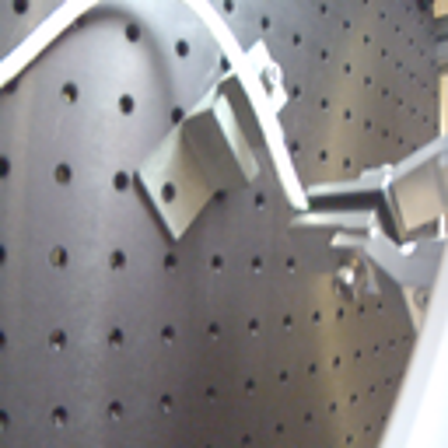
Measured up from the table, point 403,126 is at 0.0 cm.
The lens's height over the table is 14.7 cm.
